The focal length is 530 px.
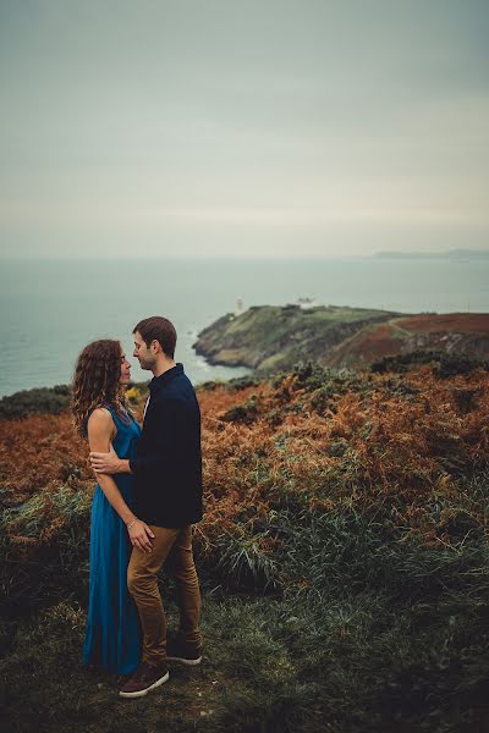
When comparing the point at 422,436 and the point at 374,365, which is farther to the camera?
the point at 374,365

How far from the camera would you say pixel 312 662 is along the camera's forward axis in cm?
435

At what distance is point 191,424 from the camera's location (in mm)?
4074

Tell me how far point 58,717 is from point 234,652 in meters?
1.48

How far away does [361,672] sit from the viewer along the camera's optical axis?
4102 mm

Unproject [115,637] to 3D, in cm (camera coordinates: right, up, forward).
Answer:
(-107, -224, 439)

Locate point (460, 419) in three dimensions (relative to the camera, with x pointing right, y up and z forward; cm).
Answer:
(304, -75, 746)

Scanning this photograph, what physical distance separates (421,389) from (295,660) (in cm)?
644

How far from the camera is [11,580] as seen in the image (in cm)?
547

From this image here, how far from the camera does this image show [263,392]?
39.2ft

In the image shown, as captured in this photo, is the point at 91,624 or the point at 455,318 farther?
the point at 455,318

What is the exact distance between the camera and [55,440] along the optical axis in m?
10.6

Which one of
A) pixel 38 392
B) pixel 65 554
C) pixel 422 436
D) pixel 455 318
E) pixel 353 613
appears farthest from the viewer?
pixel 455 318

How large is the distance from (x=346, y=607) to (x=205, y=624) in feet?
4.43

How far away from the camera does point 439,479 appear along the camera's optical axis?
636cm

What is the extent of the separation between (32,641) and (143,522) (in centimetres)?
190

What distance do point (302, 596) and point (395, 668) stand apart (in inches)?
58.4

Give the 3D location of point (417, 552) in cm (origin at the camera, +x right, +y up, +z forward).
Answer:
(173, -187, 531)

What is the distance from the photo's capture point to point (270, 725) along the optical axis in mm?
3639

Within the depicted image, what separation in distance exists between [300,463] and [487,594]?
288cm

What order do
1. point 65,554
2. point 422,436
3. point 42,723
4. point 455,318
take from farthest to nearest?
point 455,318, point 422,436, point 65,554, point 42,723

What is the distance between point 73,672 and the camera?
441 cm

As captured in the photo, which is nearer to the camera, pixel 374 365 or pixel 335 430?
pixel 335 430
